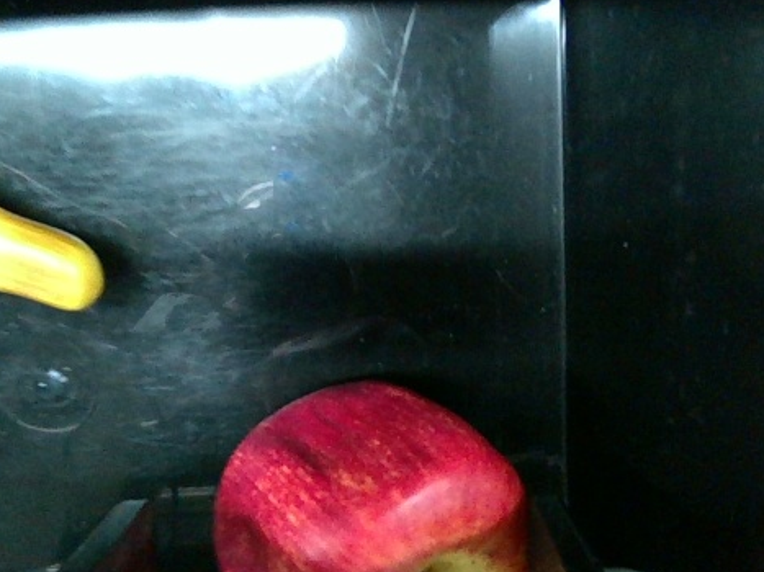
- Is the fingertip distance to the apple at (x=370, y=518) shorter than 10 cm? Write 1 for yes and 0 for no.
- 1
